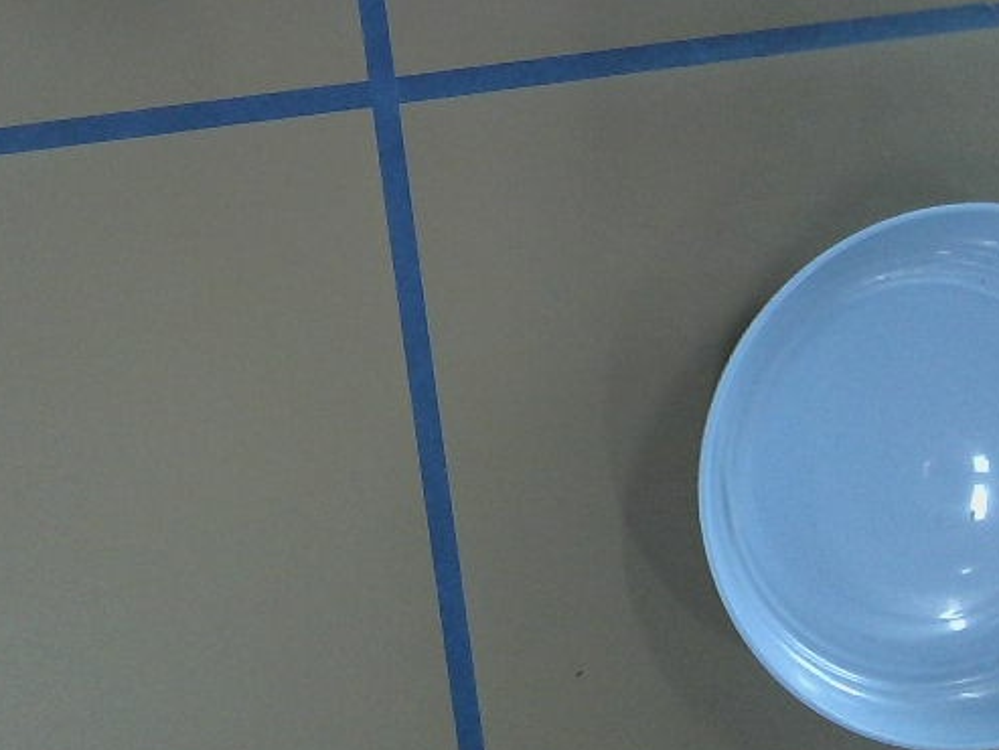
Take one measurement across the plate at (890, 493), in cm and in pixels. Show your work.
True size ≈ 18.2 cm
Edges: (854, 236), (854, 732)
Size in pixels = 732 - 236 = 496 px
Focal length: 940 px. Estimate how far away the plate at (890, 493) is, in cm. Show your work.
Depth = focal length * true size / size in pixels = 940 * 18.2 / 496 = 34.5 cm
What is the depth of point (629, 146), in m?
0.353
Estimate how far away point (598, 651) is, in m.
0.361
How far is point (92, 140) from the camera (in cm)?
34.4
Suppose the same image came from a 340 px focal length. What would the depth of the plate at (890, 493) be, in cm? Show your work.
Depth = focal length * true size / size in pixels = 340 * 18.2 / 496 = 12.5 cm
